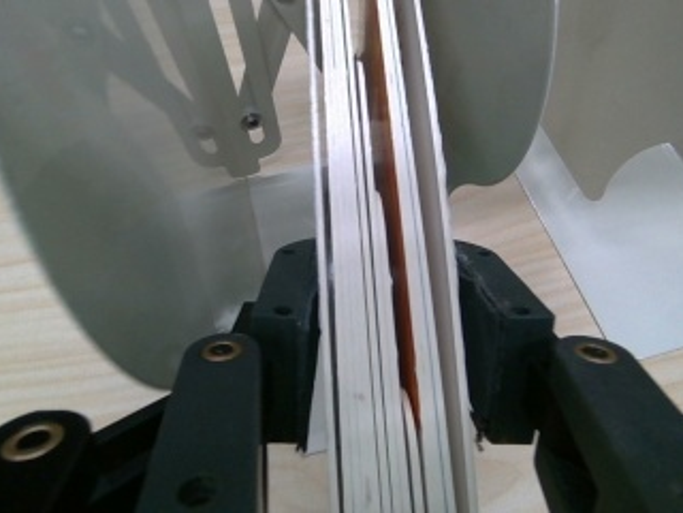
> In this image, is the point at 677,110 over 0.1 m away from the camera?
Yes
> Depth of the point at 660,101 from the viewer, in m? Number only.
0.155
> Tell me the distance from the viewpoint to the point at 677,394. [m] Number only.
0.186
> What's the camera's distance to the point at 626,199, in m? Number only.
0.227
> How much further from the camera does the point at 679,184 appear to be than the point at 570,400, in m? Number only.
0.164
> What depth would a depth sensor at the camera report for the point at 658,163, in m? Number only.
0.235
